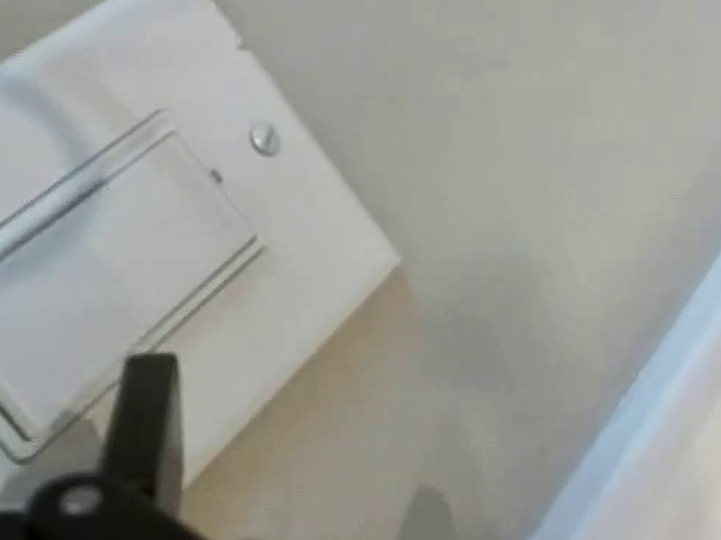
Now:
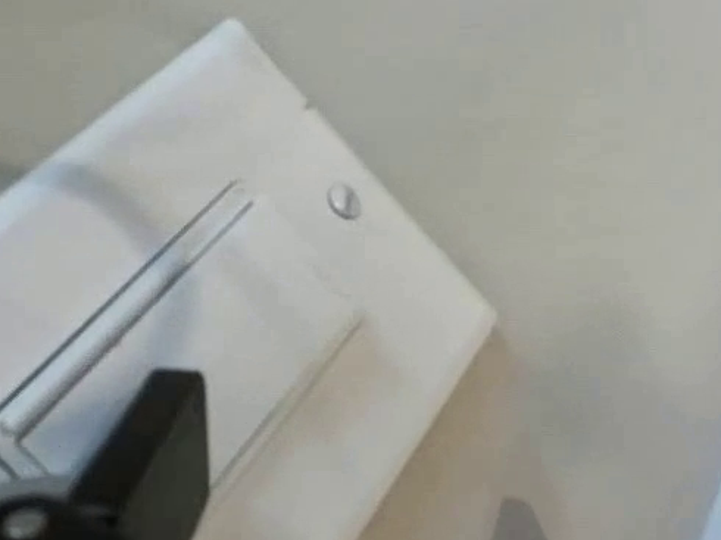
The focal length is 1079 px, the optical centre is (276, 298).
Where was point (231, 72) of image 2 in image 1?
[173, 8]
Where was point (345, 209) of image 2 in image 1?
[263, 146]
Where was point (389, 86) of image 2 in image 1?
[329, 34]
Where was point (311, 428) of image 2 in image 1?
[200, 339]
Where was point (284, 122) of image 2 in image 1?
[218, 60]
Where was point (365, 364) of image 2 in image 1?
[262, 287]
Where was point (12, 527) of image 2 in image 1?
on the gripper
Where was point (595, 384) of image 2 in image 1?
[490, 331]
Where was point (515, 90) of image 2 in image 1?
[457, 50]
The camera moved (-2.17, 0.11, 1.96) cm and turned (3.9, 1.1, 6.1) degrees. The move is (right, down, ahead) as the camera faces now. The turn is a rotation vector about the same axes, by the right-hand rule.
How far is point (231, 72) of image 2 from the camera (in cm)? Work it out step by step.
Match in image 1: (173, 8)
Lens distortion: small
Without the rotation = (173, 8) rotated by (-3.9, -1.1, -6.1) degrees = (128, 98)
Disparity in x = 128 − 231 = -103 px
Pixels from centre = 128 − 276 = -148 px
Depth = (focal length × move right − pixels from centre × move ahead) ÷ disparity = (1079 × (-2.17) − (-148) × 1.96) ÷ (-103) = (-2341.43 − (-290.08)) ÷ (-103) = -2051.35 ÷ (-103) = 19.9 cm
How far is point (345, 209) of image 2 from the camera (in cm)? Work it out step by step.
Match in image 1: (263, 146)
Lens distortion: small
Without the rotation = (263, 146) rotated by (-3.9, -1.1, -6.1) degrees = (230, 223)
Disparity in x = 230 − 345 = -115 px
Pixels from centre = 230 − 276 = -46 px
Depth = (focal length × move right − pixels from centre × move ahead) ÷ disparity = (1079 × (-2.17) − (-46) × 1.96) ÷ (-115) = (-2341.43 − (-90.16)) ÷ (-115) = -2251.27 ÷ (-115) = 19.6 cm
